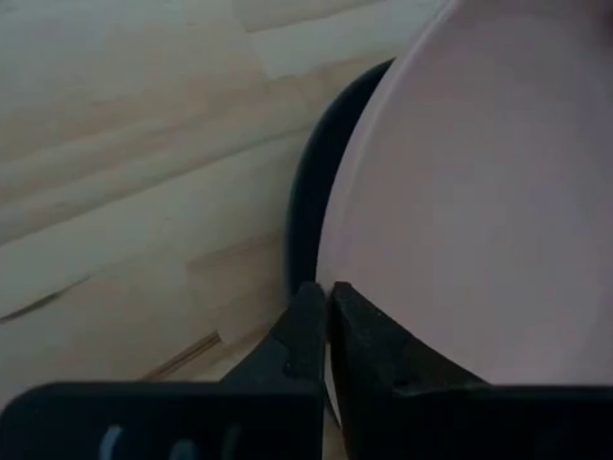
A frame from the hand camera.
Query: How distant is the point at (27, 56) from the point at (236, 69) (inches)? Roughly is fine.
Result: Around 3 in
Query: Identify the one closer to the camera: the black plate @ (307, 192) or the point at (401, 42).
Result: The black plate @ (307, 192)
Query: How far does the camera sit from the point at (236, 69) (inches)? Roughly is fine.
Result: Around 7 in
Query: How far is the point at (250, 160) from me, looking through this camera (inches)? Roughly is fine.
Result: Around 7 in
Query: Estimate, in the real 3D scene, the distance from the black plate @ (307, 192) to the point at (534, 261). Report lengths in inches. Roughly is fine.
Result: Around 4 in
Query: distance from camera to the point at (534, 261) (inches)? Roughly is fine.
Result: Around 7 in
